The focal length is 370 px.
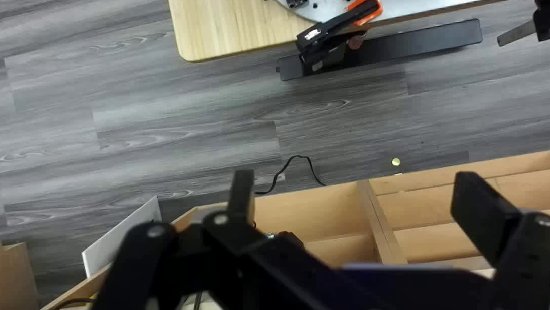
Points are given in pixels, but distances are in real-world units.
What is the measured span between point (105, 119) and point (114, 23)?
394 millimetres

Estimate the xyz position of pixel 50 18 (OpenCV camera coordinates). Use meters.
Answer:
(-0.939, -0.572, 1.564)

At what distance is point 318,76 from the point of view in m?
1.387

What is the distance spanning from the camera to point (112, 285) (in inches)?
3.51

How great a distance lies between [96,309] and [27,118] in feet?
6.125

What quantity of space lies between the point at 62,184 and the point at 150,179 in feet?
1.347

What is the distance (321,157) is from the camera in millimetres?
1412

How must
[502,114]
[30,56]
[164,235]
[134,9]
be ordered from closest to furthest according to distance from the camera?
1. [164,235]
2. [502,114]
3. [134,9]
4. [30,56]

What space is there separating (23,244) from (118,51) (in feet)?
3.148

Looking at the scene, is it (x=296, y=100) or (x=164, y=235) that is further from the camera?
(x=296, y=100)

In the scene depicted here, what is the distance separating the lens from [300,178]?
1434 millimetres

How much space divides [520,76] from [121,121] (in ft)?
5.024

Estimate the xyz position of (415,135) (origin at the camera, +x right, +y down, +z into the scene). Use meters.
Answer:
(0.518, -0.073, 1.347)

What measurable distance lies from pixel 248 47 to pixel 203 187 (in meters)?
1.079

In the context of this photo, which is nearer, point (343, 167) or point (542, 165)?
point (542, 165)

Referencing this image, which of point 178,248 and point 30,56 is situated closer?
point 178,248

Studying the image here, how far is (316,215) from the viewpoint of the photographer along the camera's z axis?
4.212 feet

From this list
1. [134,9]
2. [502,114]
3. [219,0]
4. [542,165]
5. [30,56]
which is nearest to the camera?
[219,0]

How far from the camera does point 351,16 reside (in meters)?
0.445

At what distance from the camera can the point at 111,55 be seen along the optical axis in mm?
1528

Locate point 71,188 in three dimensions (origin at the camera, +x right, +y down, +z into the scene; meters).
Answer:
(-0.873, 0.145, 1.620)

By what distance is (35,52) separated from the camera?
5.224 ft

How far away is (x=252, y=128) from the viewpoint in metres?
1.451
